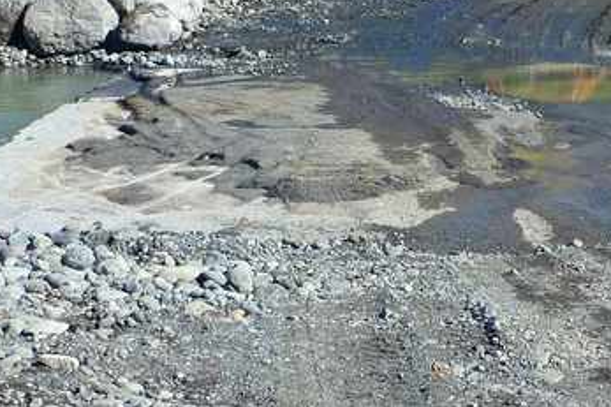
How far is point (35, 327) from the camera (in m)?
6.863
